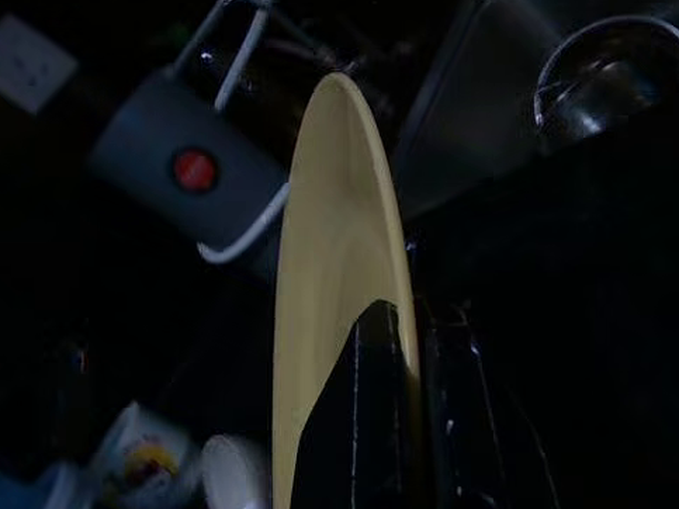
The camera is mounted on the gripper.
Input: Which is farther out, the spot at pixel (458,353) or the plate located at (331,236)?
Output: the plate located at (331,236)
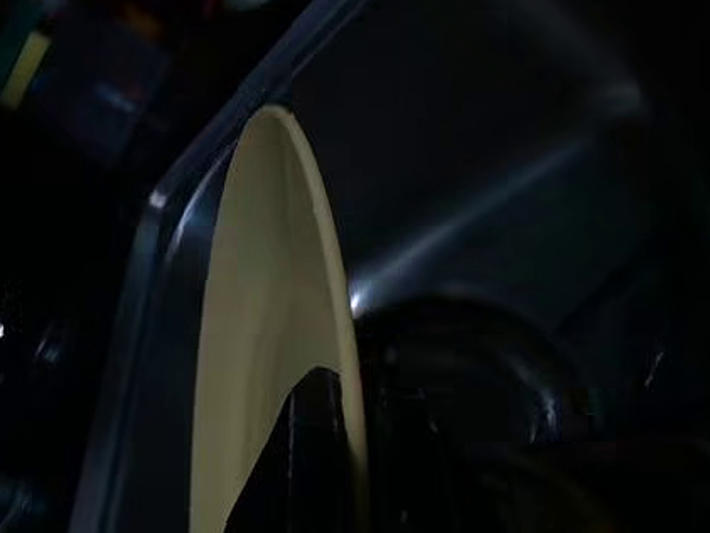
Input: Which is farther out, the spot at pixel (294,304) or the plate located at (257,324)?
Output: the plate located at (257,324)
